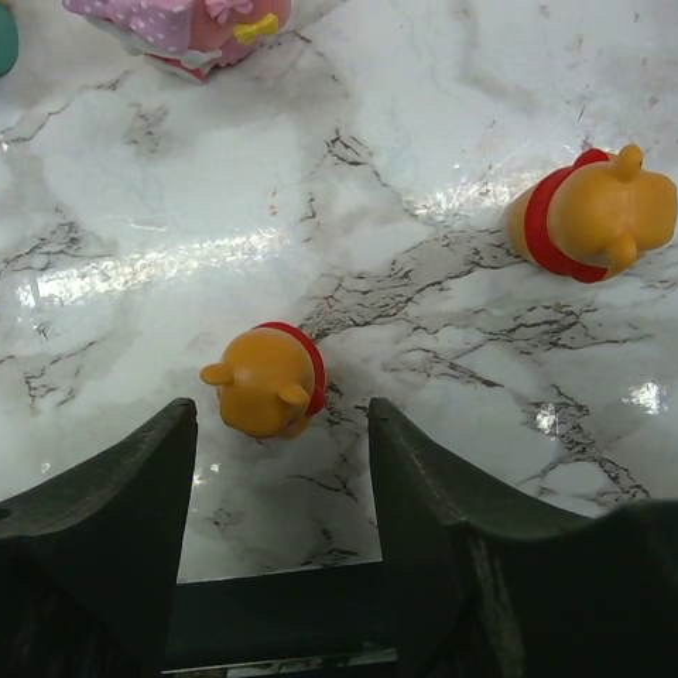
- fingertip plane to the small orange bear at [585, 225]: 1.2 cm
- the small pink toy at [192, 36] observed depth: 12.5 cm
